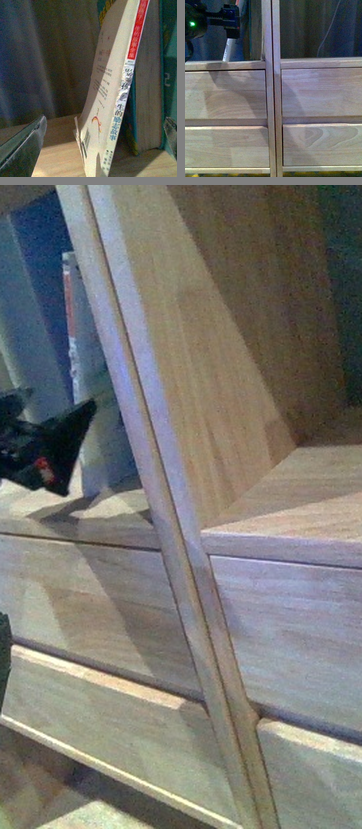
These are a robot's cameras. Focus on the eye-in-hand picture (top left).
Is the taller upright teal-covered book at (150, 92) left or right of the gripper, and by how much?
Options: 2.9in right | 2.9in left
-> 2.9in right
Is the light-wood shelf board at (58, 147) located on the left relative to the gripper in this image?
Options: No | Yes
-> Yes
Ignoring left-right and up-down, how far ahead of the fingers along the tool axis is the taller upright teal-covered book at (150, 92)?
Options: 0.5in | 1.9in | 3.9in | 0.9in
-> 3.9in
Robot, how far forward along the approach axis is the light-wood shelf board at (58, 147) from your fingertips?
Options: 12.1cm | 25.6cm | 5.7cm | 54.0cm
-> 12.1cm
